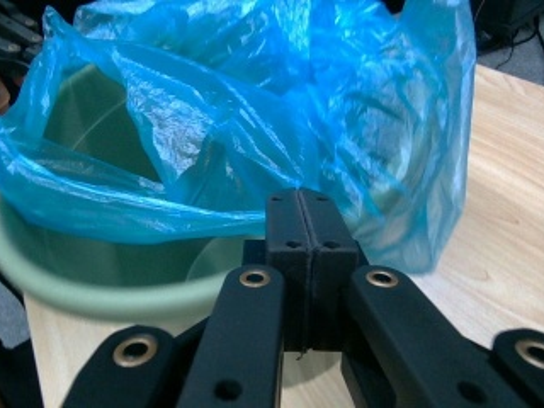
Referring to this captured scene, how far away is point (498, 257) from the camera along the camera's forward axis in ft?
1.014

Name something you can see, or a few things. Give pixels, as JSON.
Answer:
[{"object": "bag", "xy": [257, 111]}]

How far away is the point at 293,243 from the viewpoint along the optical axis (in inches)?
3.28

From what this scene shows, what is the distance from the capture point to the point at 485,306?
0.286m

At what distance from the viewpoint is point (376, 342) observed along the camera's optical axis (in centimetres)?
6.2

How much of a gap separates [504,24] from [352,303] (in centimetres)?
172.9

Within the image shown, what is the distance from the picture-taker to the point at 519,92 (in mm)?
435

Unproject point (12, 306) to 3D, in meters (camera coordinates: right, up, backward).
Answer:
(-0.815, -0.324, -1.126)

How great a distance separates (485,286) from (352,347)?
10.62 inches

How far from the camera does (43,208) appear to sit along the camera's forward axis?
0.142 m

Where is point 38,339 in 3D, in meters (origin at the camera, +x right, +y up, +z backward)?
(-0.221, -0.128, -0.339)

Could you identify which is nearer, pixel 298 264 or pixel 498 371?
pixel 498 371

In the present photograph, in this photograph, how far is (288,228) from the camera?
0.089 meters

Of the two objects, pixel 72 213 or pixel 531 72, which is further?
pixel 531 72

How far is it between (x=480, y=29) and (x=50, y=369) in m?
1.726

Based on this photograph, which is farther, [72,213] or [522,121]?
[522,121]

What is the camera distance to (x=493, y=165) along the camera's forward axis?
14.66 inches

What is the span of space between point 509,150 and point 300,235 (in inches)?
15.05
